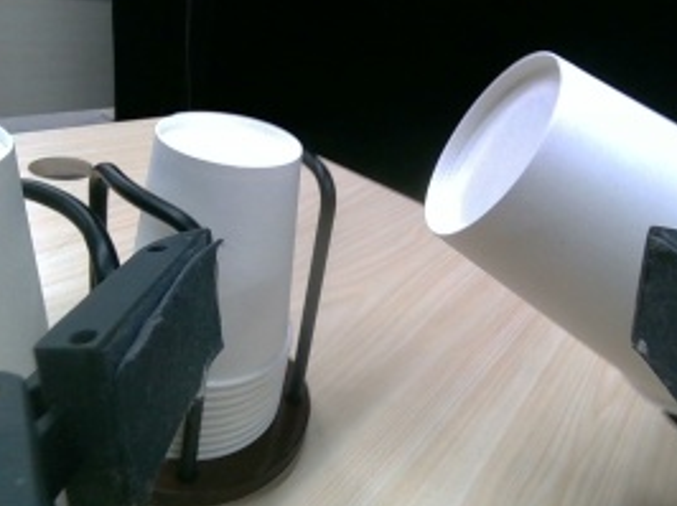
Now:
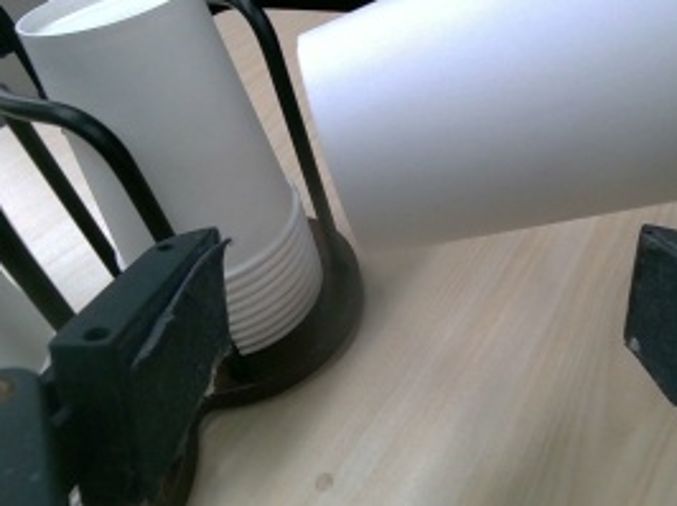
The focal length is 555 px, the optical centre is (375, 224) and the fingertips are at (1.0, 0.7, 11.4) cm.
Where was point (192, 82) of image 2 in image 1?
[271, 227]
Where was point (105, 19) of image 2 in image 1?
[238, 161]
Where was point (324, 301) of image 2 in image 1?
[276, 427]
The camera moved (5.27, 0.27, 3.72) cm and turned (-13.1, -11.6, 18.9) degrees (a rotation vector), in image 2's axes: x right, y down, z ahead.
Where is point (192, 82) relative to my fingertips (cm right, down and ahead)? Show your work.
Same point in image 1: (271, 227)
Lens distortion: small
With the camera's turn undone = (271, 227) rotated by (13.1, 11.6, -18.9) degrees = (368, 117)
Parallax in x = 368 - 192 = 176 px
Pixels from centre = 368 - 375 = -7 px
Depth = (focal length * move right - pixels from centre * move ahead) / parallax = (555 * 5.27 - (-7) * 3.72) / 176 = (2924.85 - (-26.04)) / 176 = 2950.89 / 176 = 16.8 cm
Right of the camera = (x - centre x) * depth / focal length = (192 - 375) * 16.8 / 555 = -5.5 cm
Down from the camera = (y - centre y) * depth / focal length = (82 - 224) * 16.8 / 555 = -4.3 cm
Offset = (right, down, depth) - fingertips = (-5.5, -4.3, 16.8) - (1.0, 0.7, 11.4) = (-6.5, -5.0, 5.4) cm
Between the fingers? no
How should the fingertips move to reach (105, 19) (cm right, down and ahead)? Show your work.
Same point in image 1: (238, 161)
Lens distortion: small
With the camera's turn undone = (238, 161) rotated by (13.1, 11.6, -18.9) degrees = (314, 64)
Parallax in x = 314 - 105 = 209 px
Pixels from centre = 314 - 375 = -61 px
Depth = (focal length * move right - pixels from centre * move ahead) / parallax = (555 * 5.27 - (-61) * 3.72) / 209 = (2924.85 - (-226.92)) / 209 = 3151.77 / 209 = 15.1 cm
Right of the camera = (x - centre x) * depth / focal length = (105 - 375) * 15.1 / 555 = -7.3 cm
Down from the camera = (y - centre y) * depth / focal length = (19 - 224) * 15.1 / 555 = -5.6 cm
Offset = (right, down, depth) - fingertips = (-7.3, -5.6, 15.1) - (1.0, 0.7, 11.4) = (-8.3, -6.3, 3.7) cm
Between the fingers? no
